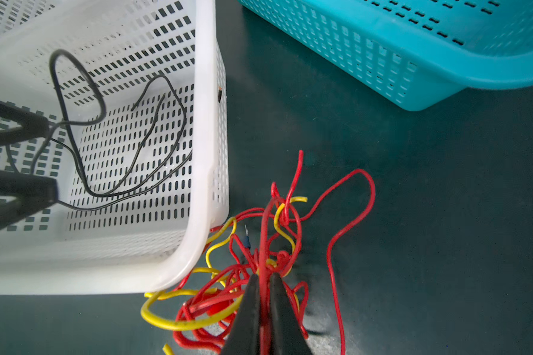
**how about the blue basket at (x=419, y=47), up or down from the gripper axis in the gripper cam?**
up

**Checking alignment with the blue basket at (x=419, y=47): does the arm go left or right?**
right

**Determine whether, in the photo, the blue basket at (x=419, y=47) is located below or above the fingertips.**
above

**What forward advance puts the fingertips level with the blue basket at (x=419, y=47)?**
65 mm

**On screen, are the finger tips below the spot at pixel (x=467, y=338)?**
no

